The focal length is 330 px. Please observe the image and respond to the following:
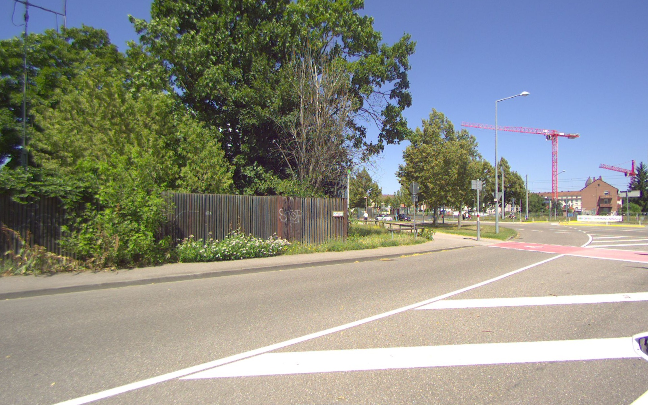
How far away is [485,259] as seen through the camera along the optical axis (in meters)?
10.6

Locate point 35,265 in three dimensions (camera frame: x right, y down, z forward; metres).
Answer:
(-6.98, 1.39, 7.97)

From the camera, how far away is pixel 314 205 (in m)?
13.3

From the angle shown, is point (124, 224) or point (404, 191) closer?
point (124, 224)

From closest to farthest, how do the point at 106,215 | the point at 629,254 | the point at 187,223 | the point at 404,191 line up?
the point at 106,215
the point at 187,223
the point at 629,254
the point at 404,191

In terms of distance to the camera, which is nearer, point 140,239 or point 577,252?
point 140,239

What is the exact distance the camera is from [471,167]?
29.9 m

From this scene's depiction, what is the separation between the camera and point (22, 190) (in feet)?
26.5

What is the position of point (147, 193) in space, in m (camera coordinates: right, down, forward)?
(-5.21, -0.31, 9.67)

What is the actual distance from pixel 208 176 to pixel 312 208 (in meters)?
4.07

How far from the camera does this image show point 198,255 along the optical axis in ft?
32.3

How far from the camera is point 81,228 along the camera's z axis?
28.5 feet

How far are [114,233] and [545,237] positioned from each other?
22.0 metres

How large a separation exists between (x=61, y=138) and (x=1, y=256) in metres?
4.12

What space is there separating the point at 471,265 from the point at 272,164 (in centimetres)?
1028

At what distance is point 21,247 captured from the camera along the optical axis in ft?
26.3

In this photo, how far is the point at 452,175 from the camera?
2900 centimetres

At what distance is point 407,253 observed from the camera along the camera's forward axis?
12647 millimetres

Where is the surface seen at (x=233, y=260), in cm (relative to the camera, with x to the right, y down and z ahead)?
(-278, 158, 992)

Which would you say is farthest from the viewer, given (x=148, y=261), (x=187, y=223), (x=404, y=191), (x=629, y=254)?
(x=404, y=191)

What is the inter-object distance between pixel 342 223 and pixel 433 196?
80.1ft

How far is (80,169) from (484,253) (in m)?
13.1
